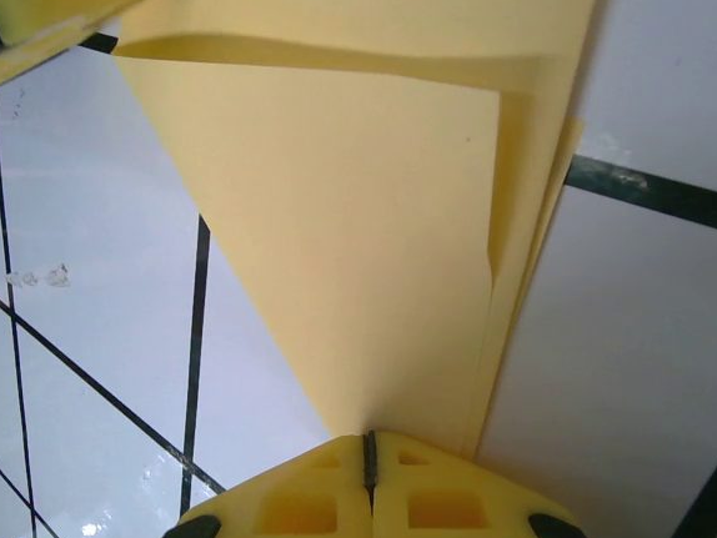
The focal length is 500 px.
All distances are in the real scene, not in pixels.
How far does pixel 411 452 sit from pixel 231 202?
0.058m

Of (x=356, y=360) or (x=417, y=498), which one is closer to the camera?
(x=417, y=498)

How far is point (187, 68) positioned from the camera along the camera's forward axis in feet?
0.320

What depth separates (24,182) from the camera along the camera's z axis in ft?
0.499

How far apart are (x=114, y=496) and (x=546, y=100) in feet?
0.587

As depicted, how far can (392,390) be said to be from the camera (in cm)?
8.6

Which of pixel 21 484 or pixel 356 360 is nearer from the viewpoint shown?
pixel 356 360

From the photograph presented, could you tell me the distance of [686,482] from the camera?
6.4 centimetres

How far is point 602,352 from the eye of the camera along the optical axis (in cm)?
6.6

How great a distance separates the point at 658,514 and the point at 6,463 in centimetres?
26.4

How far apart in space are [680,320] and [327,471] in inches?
2.08

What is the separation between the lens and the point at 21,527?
234 millimetres

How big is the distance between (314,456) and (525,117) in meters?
0.060

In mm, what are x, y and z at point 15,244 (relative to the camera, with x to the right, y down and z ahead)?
(-115, -8, 165)

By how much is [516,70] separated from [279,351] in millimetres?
69

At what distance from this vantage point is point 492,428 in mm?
78

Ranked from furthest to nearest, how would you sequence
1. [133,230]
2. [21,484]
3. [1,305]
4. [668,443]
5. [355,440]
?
[21,484] > [1,305] > [133,230] > [355,440] > [668,443]

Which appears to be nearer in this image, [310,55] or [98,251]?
[310,55]

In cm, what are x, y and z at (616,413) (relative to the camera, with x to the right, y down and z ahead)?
(3.6, 2.0, 6.7)

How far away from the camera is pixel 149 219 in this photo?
4.67 inches

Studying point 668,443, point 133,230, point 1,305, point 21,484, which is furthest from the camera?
point 21,484

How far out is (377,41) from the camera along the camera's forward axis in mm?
74

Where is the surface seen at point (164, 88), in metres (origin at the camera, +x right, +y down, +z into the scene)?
(-0.040, -0.037, 0.103)
